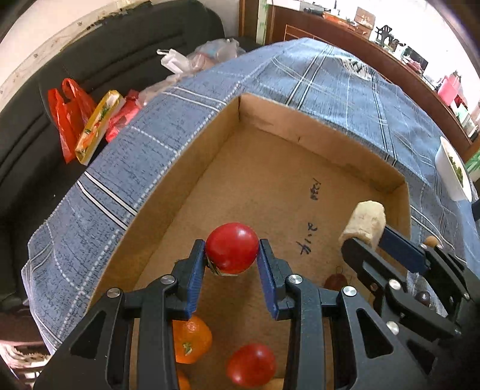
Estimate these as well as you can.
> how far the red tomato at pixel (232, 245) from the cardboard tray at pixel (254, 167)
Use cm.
8.6 cm
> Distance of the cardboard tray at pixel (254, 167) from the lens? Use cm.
16.6 cm
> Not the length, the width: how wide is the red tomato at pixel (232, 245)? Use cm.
3.1 cm
